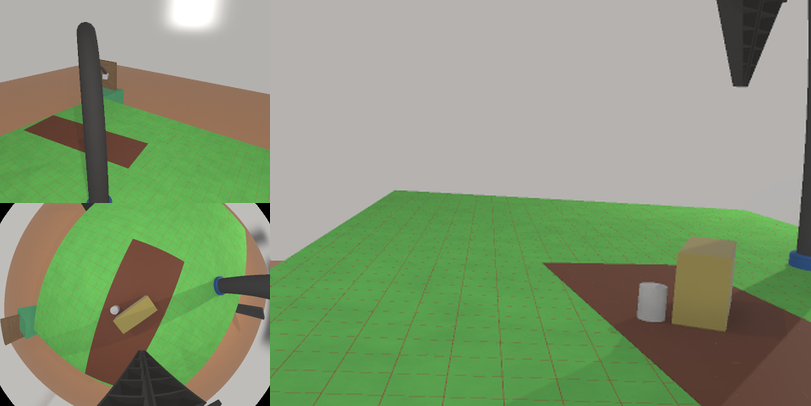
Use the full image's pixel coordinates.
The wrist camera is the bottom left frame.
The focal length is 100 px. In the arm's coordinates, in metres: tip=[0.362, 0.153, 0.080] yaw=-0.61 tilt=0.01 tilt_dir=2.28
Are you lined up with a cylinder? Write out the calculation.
Cylinder: at (115, 310)
Going straight down, the gripper lands at: (138, 320)
Error right in the picture ≈ -0.075 m
Error up in the picture ≈ 0.023 m
Picture right, in the arm's axes = (cos(yaw), sin(yaw)) = (cos(-0.61), sin(-0.61)) = (0.820, -0.573)
Picture up, in the arm's axes = (-sin(yaw), cos(yaw)) = (0.573, 0.820)
Move = error right * picture right + error up * picture up = -0.075 * (0.820, -0.573) + 0.023 * (0.573, 0.820) = (-0.048, 0.062) m
New position = tip + move = (0.362, 0.153) + (-0.048, 0.062) = (0.314, 0.215) m
Length of the move = sqrt((-0.048)^2 + 0.062^2) = 0.078 m
Lined up (within 0.02 m)? 0.078 >= 0.02, so no
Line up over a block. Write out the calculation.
Block: at (135, 314)
Going straight down, the gripper lands at: (138, 320)
Error right in the picture ≈ -0.008 m
Error up in the picture ≈ 0.019 m
Picture right, in the arm's axes = (cos(yaw), sin(yaw)) = (cos(-0.61), sin(-0.61)) = (0.820, -0.573)
Picture up, in the arm's axes = (-sin(yaw), cos(yaw)) = (0.573, 0.820)
Move = error right * picture right + error up * picture up = -0.008 * (0.820, -0.573) + 0.019 * (0.573, 0.820) = (0.004, 0.020) m
New position = tip + move = (0.362, 0.153) + (0.004, 0.020) = (0.366, 0.173) m
Length of the move = sqrt(0.004^2 + 0.020^2) = 0.02040 m
Lined up before moving (within 0.02 m)? 0.02040 >= 0.02, so no
